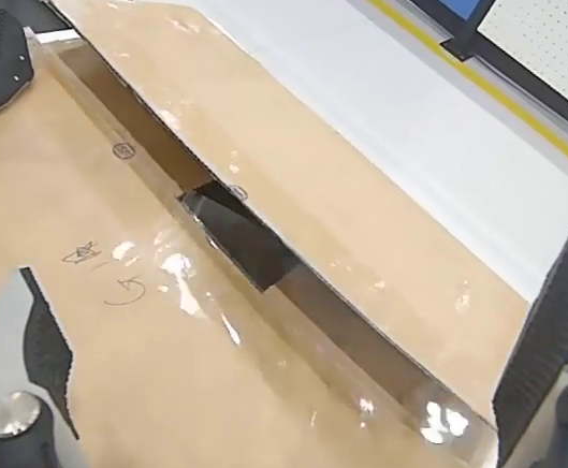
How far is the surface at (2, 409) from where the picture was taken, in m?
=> about 0.082 m
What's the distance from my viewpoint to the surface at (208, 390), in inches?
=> about 7.6 in
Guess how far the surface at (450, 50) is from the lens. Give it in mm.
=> about 2226 mm
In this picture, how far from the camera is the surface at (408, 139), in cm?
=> about 172.9 cm
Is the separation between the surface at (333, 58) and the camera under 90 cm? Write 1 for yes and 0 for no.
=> 0
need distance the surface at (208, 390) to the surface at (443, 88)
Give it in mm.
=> about 2017 mm
